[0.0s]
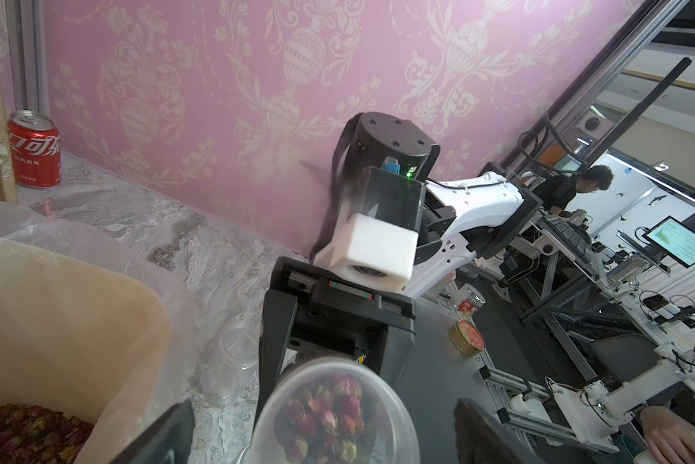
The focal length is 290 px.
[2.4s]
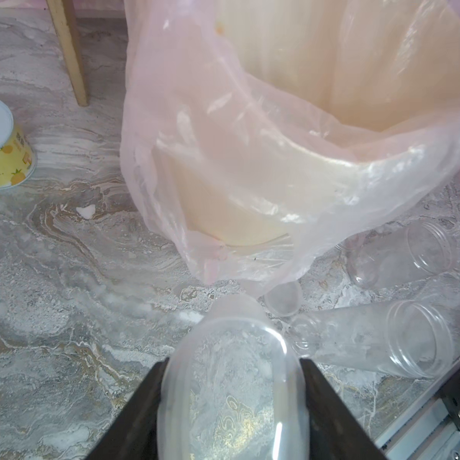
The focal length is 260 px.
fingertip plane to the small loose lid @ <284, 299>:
21.6 centimeters.
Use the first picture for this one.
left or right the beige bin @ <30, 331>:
Left.
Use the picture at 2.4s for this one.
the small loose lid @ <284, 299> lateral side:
Right.
